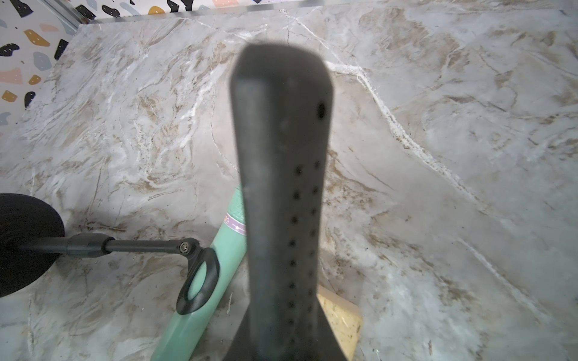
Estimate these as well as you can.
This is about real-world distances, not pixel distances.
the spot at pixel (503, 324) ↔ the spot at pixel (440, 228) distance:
2.8 inches
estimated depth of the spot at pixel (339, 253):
7.7 inches
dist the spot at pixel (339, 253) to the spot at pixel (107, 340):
11.0 inches
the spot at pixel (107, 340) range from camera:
9.2 inches
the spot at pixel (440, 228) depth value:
7.0 inches
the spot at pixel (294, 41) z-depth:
11.6 inches
